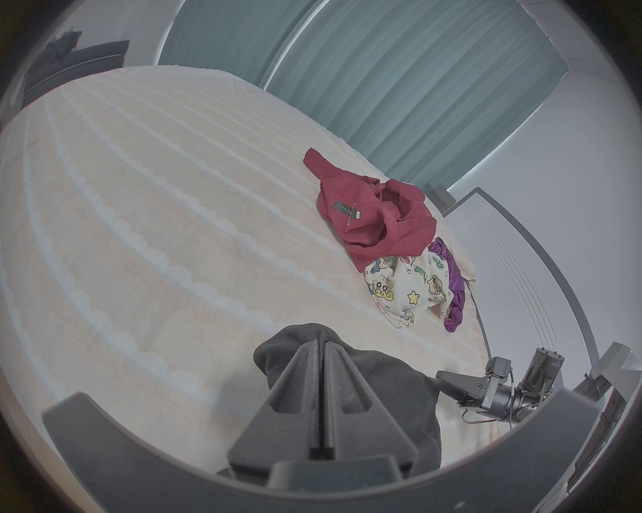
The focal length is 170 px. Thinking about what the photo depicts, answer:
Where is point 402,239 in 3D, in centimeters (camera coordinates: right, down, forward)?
(13.8, -2.9, 27.6)

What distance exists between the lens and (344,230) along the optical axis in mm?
274

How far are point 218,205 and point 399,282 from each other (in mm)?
271

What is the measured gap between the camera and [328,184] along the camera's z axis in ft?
0.936

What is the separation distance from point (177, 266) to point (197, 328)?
0.061 meters

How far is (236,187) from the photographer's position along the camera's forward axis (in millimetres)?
228

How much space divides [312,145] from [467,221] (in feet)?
3.480

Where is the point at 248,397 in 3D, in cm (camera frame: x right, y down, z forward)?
(-5.8, 11.4, 11.0)

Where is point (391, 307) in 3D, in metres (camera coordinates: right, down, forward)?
(0.105, 0.075, 0.240)

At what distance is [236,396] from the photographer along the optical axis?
4.15 inches

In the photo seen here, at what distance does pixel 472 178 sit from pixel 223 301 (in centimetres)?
174.8

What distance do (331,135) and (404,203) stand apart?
82.8 centimetres

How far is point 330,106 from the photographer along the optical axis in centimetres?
107.3

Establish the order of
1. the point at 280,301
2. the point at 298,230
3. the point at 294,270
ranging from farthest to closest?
the point at 298,230 → the point at 294,270 → the point at 280,301

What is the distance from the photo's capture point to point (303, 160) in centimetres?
39.6

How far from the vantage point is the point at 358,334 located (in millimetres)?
208

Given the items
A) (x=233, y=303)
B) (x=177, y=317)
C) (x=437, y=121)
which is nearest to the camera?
(x=177, y=317)

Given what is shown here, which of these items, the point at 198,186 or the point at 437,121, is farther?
the point at 437,121

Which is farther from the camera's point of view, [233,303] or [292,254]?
[292,254]

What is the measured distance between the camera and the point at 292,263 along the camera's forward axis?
214 millimetres

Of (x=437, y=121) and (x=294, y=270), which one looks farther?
(x=437, y=121)

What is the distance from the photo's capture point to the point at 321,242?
10.51 inches

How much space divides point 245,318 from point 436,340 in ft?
1.263
